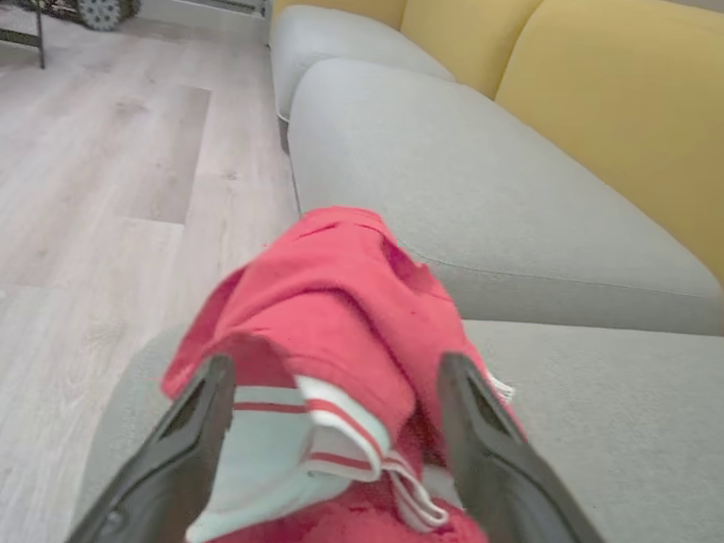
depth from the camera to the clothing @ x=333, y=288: 8.5 in.
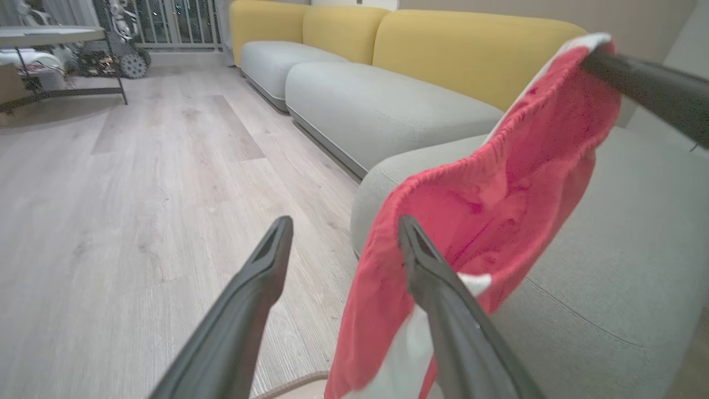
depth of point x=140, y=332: 22.9 in.
